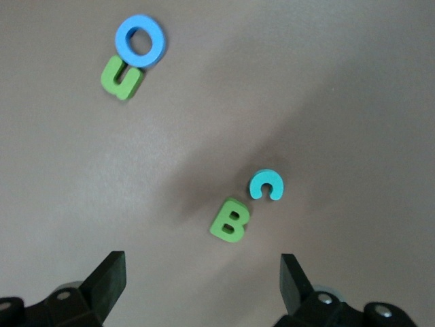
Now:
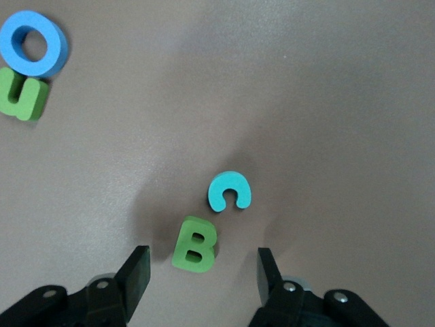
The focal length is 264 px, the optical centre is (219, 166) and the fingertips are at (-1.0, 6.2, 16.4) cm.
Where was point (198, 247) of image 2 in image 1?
[233, 223]
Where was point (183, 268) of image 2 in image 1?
[218, 236]
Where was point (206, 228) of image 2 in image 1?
[243, 209]
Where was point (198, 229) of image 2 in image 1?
[236, 209]
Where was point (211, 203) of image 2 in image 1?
[251, 192]
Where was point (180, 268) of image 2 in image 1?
[215, 235]
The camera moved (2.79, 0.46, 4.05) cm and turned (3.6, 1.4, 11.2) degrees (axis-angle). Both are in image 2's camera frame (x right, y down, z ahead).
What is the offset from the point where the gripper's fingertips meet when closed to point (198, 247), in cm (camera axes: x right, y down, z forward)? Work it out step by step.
In image 1: (233, 223)
Lens distortion: small
Without the rotation = (233, 223) rotated by (-3.6, -1.4, -11.2) degrees = (239, 237)
Disparity in x = 239 - 198 = 41 px
Pixels from centre = 239 - 219 = 20 px
Depth = (focal length * move right - pixels from centre * move ahead) / disparity = (264 * 2.79 - 20 * 4.05) / 41 = (736.56 - 81) / 41 = 655.56 / 41 = 16.0 cm
Right of the camera = (x - centre x) * depth / focal length = (198 - 219) * 16.0 / 264 = -1.3 cm
Down from the camera = (y - centre y) * depth / focal length = (247 - 166) * 16.0 / 264 = 4.9 cm
Offset = (right, down, depth) - fingertips = (-1.3, 4.9, 16.0) - (-1.0, 6.2, 16.4) = (-0.3, -1.3, -0.4) cm
Is that point where the fingertips would close? maybe
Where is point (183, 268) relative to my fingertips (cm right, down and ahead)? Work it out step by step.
In image 1: (218, 236)
Lens distortion: small
Without the rotation = (218, 236) rotated by (-3.6, -1.4, -11.2) degrees = (227, 253)
Disparity in x = 227 - 183 = 44 px
Pixels from centre = 227 - 219 = 8 px
Depth = (focal length * move right - pixels from centre * move ahead) / disparity = (264 * 2.79 - 8 * 4.05) / 44 = (736.56 - 32.4) / 44 = 704.16 / 44 = 16.0 cm
Right of the camera = (x - centre x) * depth / focal length = (183 - 219) * 16.0 / 264 = -2.2 cm
Down from the camera = (y - centre y) * depth / focal length = (268 - 166) * 16.0 / 264 = 6.2 cm
Offset = (right, down, depth) - fingertips = (-2.2, 6.2, 16.0) - (-1.0, 6.2, 16.4) = (-1.2, 0.0, -0.4) cm
Is that point where the fingertips would close? yes
